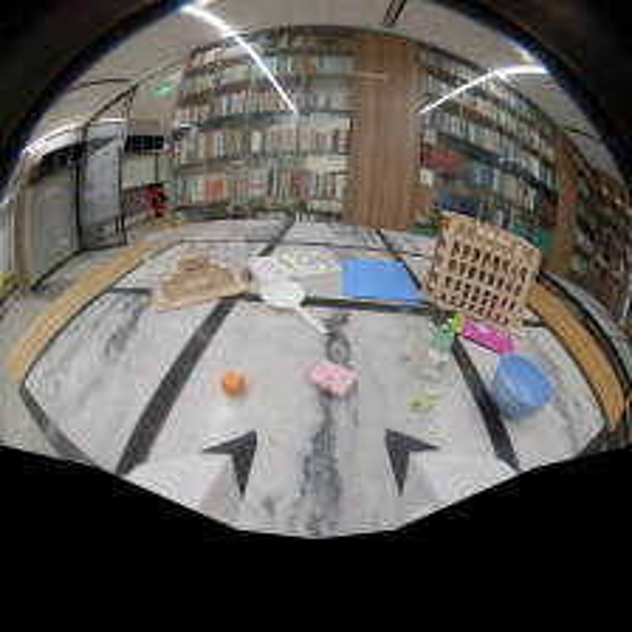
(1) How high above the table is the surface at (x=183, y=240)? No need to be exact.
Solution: Approximately 160mm.
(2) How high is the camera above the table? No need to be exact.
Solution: Approximately 308mm.
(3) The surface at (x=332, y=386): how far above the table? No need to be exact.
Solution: Approximately 19mm.
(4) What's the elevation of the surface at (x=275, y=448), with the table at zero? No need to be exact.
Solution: Approximately 0mm.
